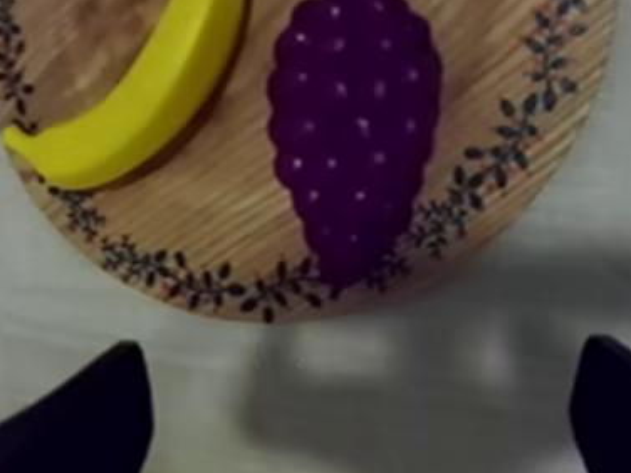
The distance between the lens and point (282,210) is 299 millimetres.
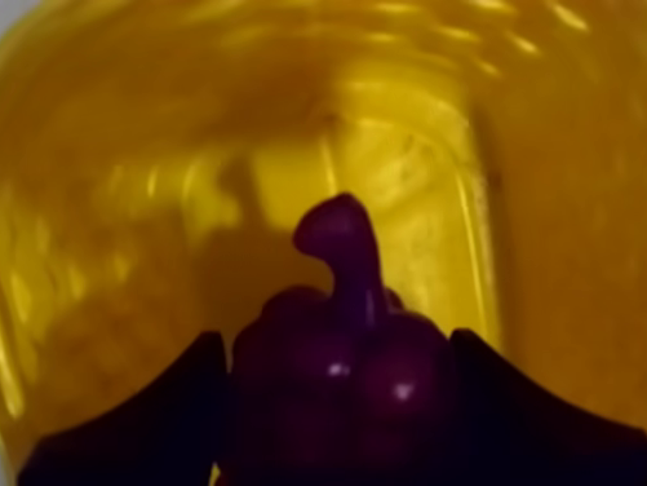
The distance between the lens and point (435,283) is 200 millimetres.
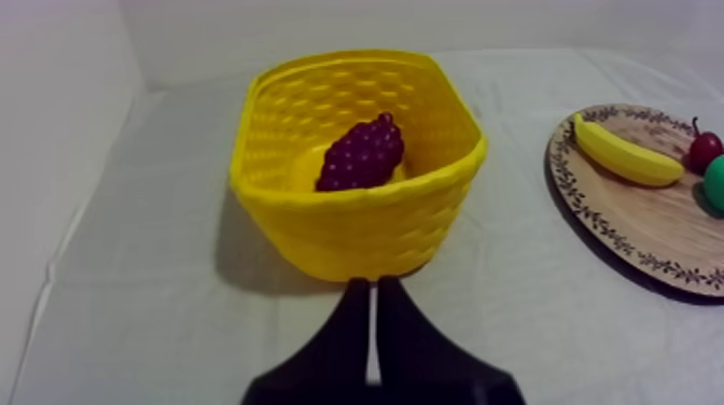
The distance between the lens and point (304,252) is 315 millimetres.
